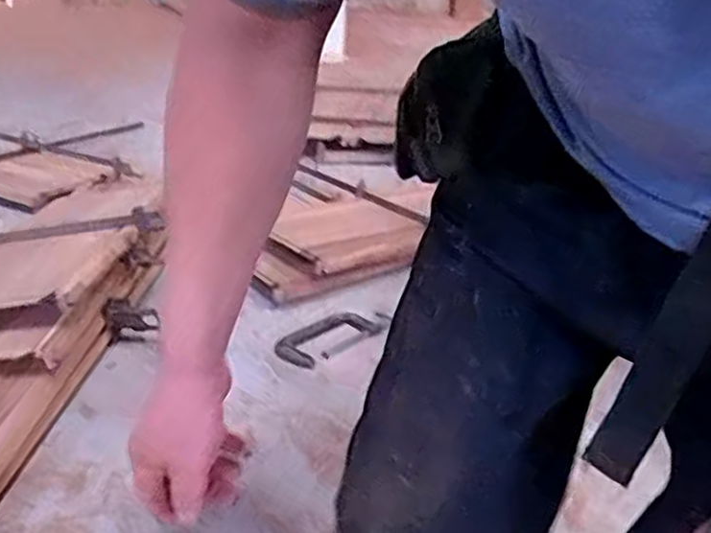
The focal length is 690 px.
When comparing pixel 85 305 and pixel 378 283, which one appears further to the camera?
pixel 378 283

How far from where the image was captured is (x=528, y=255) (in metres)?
0.502

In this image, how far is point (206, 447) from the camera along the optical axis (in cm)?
47.9

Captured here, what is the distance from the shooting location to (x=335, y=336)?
151.9cm

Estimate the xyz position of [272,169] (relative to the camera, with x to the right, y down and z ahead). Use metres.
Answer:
(-0.052, -0.061, 0.432)

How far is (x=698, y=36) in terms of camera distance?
0.244m

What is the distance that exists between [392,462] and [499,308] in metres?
0.135

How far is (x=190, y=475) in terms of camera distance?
18.87 inches

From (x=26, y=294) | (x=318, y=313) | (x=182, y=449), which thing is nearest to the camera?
(x=182, y=449)

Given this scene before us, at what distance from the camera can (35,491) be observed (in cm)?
111.7

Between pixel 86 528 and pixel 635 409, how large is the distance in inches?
35.96

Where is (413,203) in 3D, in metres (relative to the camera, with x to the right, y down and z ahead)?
(0.155, -0.171, 1.889)

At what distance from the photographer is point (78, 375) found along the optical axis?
1305 mm

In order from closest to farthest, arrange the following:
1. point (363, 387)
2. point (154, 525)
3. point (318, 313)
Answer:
point (154, 525) < point (363, 387) < point (318, 313)

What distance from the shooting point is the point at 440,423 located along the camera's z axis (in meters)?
0.504

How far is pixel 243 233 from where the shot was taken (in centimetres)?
44.3

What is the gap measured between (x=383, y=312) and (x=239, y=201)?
1.234 m

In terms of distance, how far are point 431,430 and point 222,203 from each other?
224 mm

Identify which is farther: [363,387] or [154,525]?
[363,387]

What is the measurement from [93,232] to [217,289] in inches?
40.40

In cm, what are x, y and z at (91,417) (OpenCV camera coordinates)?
(-49.3, 28.3, 126.4)

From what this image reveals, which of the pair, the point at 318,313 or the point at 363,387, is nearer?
the point at 363,387

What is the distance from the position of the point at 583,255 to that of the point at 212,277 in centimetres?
25.9
